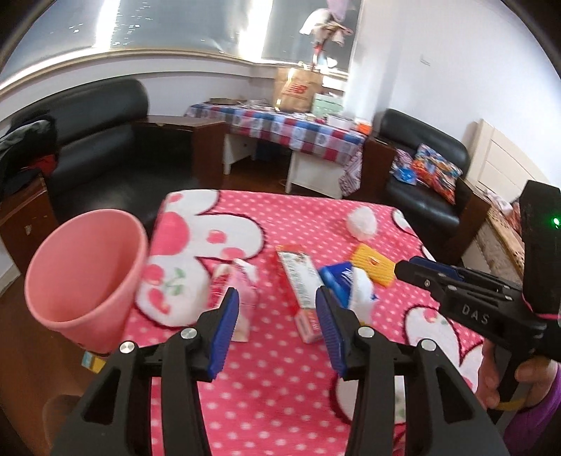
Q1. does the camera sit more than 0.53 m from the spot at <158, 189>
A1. yep

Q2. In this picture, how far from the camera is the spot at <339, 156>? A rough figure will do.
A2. 119 cm

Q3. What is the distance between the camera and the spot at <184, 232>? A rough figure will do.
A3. 32 cm

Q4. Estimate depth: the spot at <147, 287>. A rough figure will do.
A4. 22 cm

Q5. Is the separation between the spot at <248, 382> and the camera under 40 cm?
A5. yep

